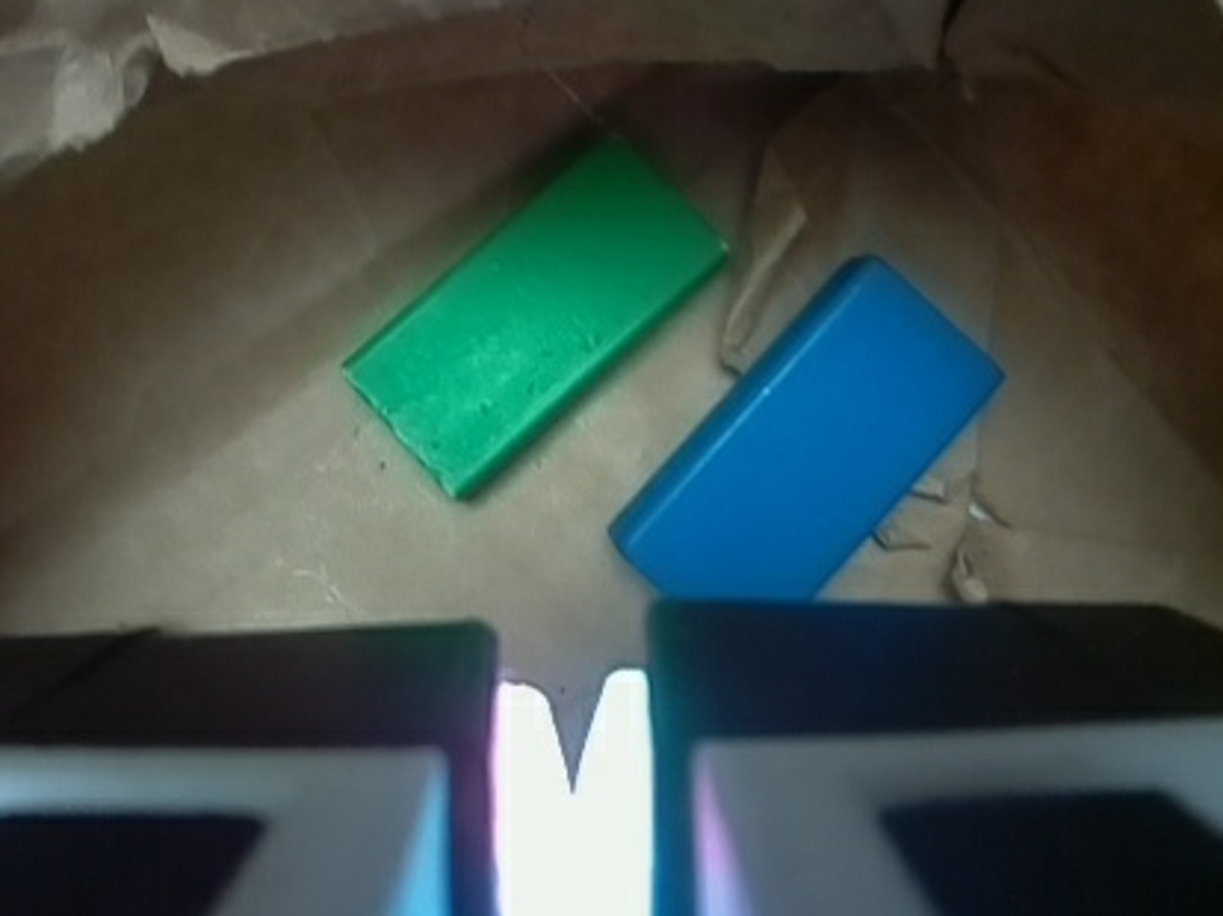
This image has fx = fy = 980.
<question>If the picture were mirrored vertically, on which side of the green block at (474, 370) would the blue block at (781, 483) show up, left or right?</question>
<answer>right</answer>
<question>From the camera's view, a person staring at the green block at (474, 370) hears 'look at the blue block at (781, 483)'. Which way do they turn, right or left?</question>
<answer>right</answer>
